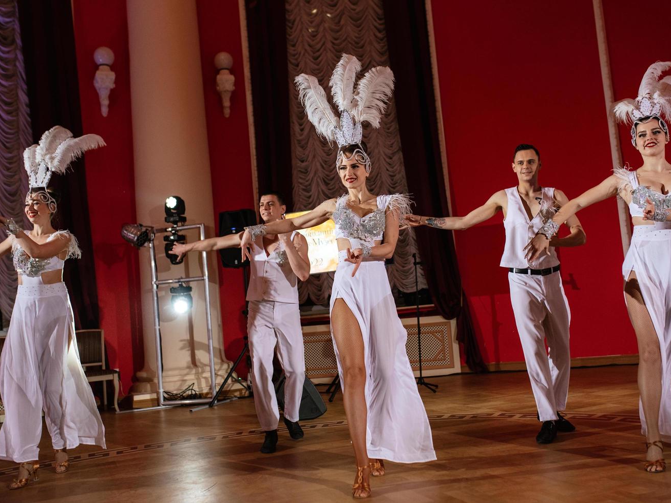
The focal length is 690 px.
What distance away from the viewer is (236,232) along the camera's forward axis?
6910 mm

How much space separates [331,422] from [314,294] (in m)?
3.26

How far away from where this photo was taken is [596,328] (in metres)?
8.15

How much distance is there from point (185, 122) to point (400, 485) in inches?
229

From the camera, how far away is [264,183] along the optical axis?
8596 millimetres

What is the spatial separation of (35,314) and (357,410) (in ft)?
7.73

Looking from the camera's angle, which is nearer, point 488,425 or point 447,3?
point 488,425

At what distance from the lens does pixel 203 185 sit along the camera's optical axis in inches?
321

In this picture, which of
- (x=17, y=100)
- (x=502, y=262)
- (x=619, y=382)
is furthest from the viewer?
(x=17, y=100)

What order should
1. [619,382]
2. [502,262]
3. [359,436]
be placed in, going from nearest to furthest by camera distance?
[359,436]
[502,262]
[619,382]

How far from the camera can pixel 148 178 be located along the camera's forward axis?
26.1ft

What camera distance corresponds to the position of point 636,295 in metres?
3.59

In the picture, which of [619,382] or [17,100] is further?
[17,100]

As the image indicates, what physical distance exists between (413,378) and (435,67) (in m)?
6.10

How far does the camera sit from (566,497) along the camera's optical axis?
2865 millimetres

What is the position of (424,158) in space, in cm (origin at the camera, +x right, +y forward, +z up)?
(112, 859, 116)

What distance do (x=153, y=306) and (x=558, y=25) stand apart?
588 centimetres

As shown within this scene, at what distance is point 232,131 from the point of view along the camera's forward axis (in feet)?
28.8

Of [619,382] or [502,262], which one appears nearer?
[502,262]

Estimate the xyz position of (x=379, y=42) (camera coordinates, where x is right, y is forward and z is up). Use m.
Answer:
(0.58, 8.96, 2.73)

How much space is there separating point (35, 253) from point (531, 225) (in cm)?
309

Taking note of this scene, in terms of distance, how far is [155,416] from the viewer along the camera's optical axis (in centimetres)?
685

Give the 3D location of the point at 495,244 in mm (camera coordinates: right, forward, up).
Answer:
(1975, 8463, 85)
